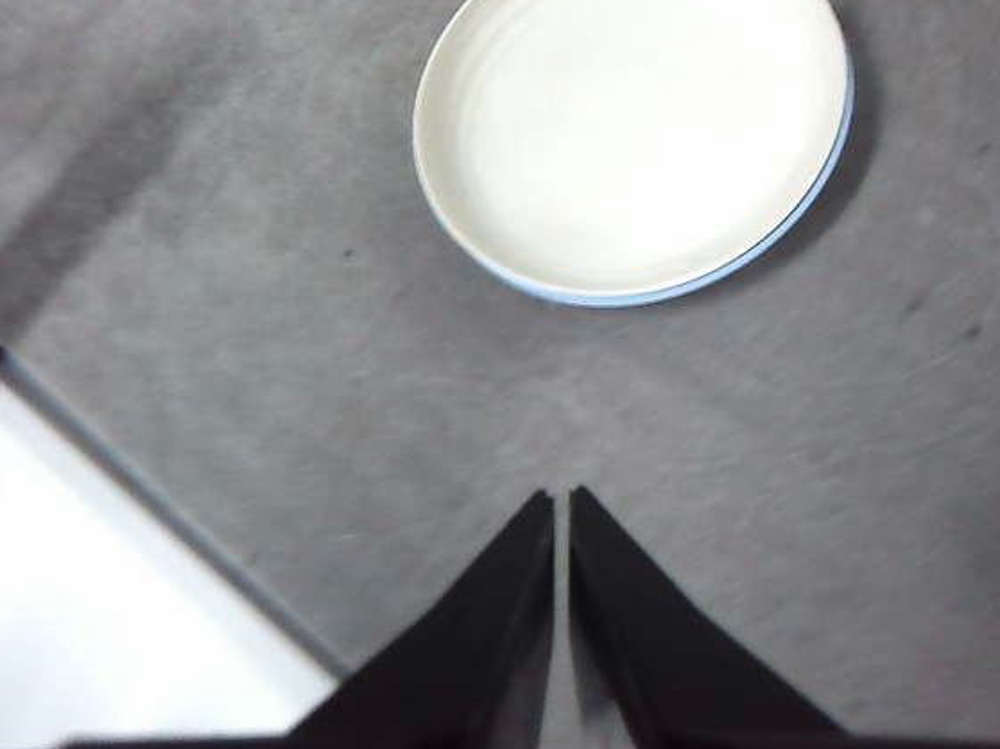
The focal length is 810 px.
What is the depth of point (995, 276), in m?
0.330
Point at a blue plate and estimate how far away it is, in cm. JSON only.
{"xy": [784, 226], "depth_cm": 34.1}
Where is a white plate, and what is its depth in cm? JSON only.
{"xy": [635, 99], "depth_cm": 40.6}
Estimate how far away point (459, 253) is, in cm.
41.3
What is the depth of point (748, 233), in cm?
35.3
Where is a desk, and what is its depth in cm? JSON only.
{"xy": [904, 488], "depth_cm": 31.1}
